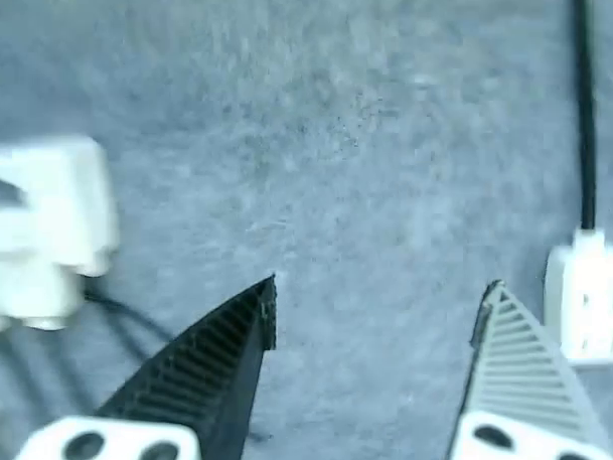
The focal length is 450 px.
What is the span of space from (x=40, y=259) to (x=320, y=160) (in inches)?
5.08

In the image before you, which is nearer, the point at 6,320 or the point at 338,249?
the point at 338,249

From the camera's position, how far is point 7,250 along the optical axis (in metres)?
0.194

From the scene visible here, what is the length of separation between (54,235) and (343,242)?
123 millimetres

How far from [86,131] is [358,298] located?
0.144 meters

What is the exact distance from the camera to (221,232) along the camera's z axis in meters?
0.211

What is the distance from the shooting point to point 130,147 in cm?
19.9

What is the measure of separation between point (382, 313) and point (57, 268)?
15.0 cm

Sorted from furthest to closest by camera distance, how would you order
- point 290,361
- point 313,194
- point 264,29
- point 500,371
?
point 290,361 → point 313,194 → point 264,29 → point 500,371

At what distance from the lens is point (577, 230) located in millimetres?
200

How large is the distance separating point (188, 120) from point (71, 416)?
18.1cm

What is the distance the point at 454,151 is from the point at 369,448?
0.536ft

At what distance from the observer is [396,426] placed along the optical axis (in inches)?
9.51

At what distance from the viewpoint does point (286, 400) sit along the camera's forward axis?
0.790 feet

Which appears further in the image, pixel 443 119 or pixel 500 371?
pixel 443 119

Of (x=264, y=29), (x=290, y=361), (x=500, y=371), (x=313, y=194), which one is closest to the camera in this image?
(x=500, y=371)

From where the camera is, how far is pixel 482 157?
19.2cm

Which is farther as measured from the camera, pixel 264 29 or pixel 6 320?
pixel 6 320

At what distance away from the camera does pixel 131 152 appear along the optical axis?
0.200 meters

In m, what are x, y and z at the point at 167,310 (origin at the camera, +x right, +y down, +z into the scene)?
(-0.070, 0.040, 0.227)

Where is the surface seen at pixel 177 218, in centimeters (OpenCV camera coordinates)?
(-6.0, -0.5, 21.0)

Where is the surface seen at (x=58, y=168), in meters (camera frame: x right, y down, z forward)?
(-0.096, -0.024, 0.176)

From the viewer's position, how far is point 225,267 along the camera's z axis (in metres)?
0.217
